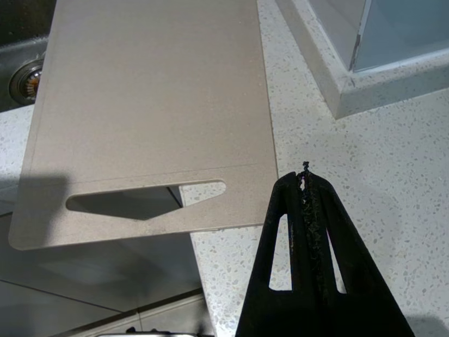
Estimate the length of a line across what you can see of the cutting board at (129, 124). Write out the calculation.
Actual size ~ 25.8 cm
Endpoints: (31, 124), (270, 124)
Apparent size = 270 - 31 = 239 px
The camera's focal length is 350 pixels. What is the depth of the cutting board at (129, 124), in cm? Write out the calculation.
Distance = focal length * actual size / apparent size = 350 * 25.8 / 239 = 37.8 cm
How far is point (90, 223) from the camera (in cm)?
33.0
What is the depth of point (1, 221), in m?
0.386
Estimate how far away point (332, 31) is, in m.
0.345
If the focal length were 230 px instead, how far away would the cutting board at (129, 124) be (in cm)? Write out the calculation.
Distance = focal length * actual size / apparent size = 230 * 25.8 / 239 = 24.8 cm
